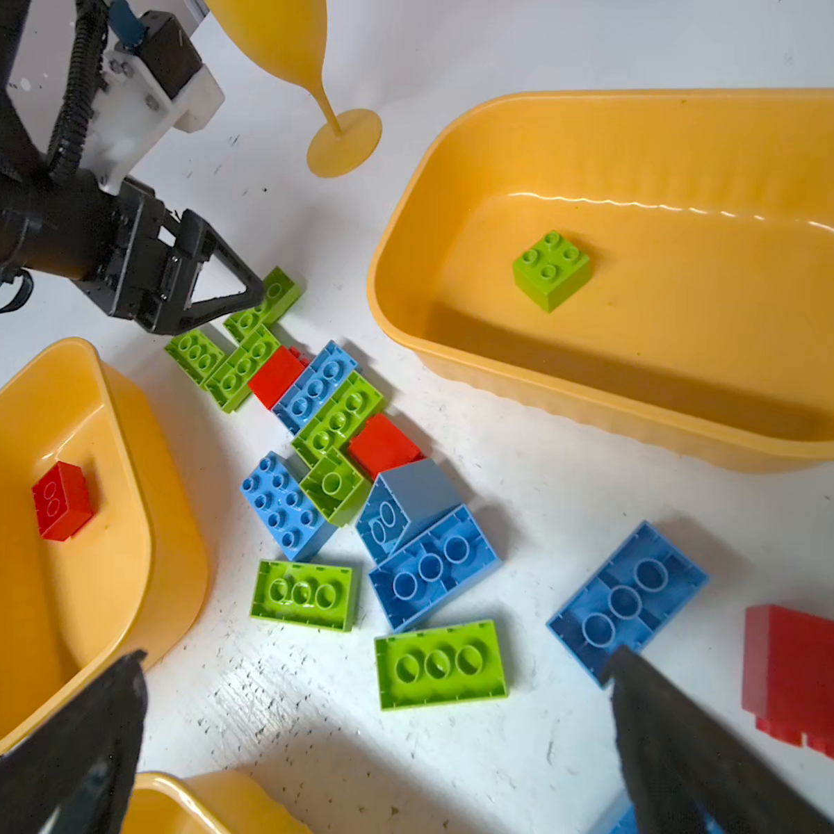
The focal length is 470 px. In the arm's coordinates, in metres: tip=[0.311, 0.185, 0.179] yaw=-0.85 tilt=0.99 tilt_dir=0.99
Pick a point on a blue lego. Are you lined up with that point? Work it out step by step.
Blue lego: pixel (627, 600)
Going straight down, the gripper lands at: (498, 668)
Gap right in the picture ≈ 0.061 m
Gap up in the picture ≈ 0.025 m
Picture right, in the arm's axes = (cos(yaw), sin(yaw)) = (cos(-0.85), sin(-0.85)) = (0.660, -0.751)
Picture up, in the arm's axes = (-sin(yaw), cos(yaw)) = (0.751, 0.660)
Move = gap right × picture right + gap up × picture up = 0.061 × (0.660, -0.751) + 0.025 × (0.751, 0.660) = (0.059, -0.029) m
Goal = tip + move = (0.311, 0.185) + (0.059, -0.029) = (0.370, 0.156) m
Length of the move = √(0.059² + (-0.029)²) = 0.066 m
Lined up (within 0.02 m)? 0.066 ≥ 0.02, so no
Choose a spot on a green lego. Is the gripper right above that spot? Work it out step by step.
Green lego: pixel (440, 664)
Going straight down, the gripper lands at: (498, 668)
Gap right in the picture ≈ -0.029 m
Gap up in the picture ≈ 0.002 m
Picture right, in the arm's axes = (cos(yaw), sin(yaw)) = (cos(-0.85), sin(-0.85)) = (0.660, -0.751)
Picture up, in the arm's axes = (-sin(yaw), cos(yaw)) = (0.751, 0.660)
Move = gap right × picture right + gap up × picture up = -0.029 × (0.660, -0.751) + 0.002 × (0.751, 0.660) = (-0.018, 0.023) m
Goal = tip + move = (0.311, 0.185) + (-0.018, 0.023) = (0.293, 0.208) m
Length of the move = √((-0.018)² + 0.023²) = 0.029 m
Lined up (within 0.02 m)? 0.029 ≥ 0.02, so no
